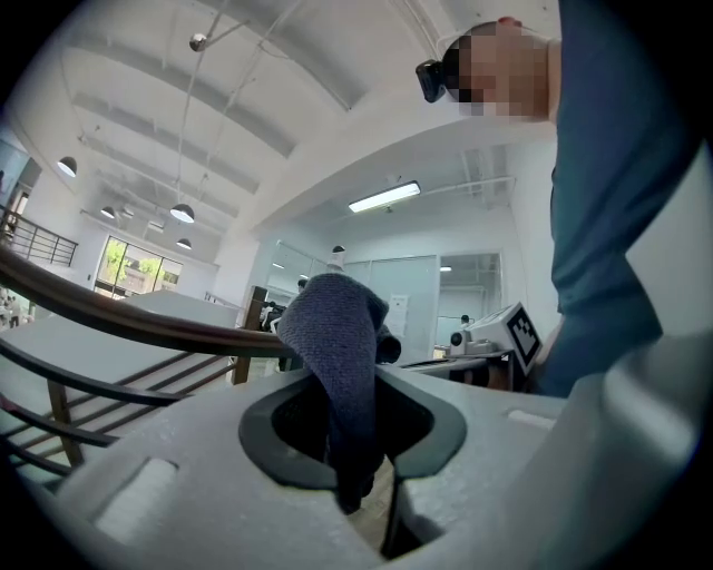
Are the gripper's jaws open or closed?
The jaws look mostly closed, with their tips close together.
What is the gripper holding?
It is holding a piece of bluish-purple cloth.
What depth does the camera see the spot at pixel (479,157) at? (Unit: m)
1.63 metres
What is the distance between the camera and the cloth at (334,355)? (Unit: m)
0.08 metres
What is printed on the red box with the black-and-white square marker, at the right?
The box with the black-and-white marker is white, not red.
